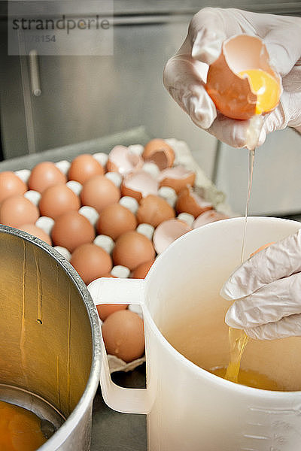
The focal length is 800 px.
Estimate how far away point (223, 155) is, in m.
1.002
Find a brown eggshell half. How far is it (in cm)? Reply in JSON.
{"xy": [229, 78], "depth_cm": 52.7}
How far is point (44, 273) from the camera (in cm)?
54.1
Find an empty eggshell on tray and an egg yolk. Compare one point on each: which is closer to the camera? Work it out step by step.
Empty eggshell on tray: at (168, 234), depth: about 85.0 cm
Egg yolk: at (262, 89), depth: about 53.6 cm
Compare the depths: 53.6 < 85.0
Closer to the camera: egg yolk
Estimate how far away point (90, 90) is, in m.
0.915
